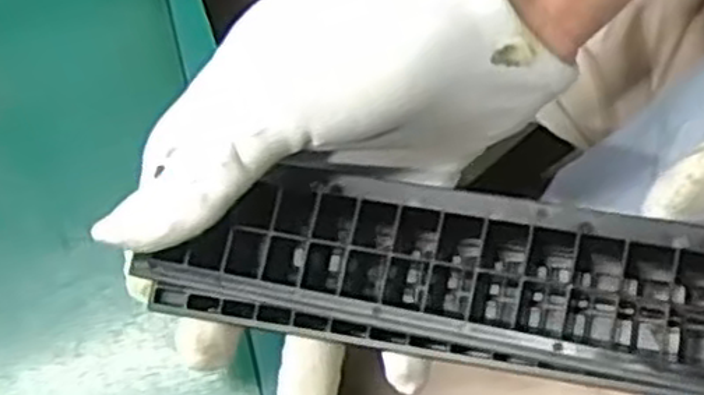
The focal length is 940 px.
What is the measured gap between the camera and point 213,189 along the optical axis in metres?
0.237

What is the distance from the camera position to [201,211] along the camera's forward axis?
24.0 cm

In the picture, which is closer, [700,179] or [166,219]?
[700,179]

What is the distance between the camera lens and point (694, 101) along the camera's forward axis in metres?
0.338

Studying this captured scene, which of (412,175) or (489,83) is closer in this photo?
(489,83)

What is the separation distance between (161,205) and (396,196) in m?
0.062

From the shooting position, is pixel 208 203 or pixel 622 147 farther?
pixel 622 147

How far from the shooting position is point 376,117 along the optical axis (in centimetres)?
22.6

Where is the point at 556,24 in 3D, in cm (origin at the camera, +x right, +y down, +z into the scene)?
(5.0, -4.3, 23.2)

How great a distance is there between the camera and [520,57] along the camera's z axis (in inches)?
8.93

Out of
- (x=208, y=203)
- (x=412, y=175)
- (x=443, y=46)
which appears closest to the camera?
(x=443, y=46)

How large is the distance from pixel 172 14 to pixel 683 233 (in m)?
0.228

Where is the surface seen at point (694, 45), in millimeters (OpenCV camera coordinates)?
(137, -61, 376)

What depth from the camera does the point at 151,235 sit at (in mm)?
243

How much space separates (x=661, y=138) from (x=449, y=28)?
162 mm

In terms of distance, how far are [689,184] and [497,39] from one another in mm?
56

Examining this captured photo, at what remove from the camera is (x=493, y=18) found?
216 millimetres

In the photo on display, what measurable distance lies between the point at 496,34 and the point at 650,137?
15.7cm

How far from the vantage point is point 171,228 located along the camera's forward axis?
0.241 m

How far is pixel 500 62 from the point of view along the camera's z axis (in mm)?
227

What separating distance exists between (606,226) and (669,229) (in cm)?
1.5

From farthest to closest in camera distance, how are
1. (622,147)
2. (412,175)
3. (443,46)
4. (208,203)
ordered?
(622,147) > (412,175) > (208,203) > (443,46)

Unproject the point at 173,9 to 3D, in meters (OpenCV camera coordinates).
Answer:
(-0.071, -0.075, 0.376)
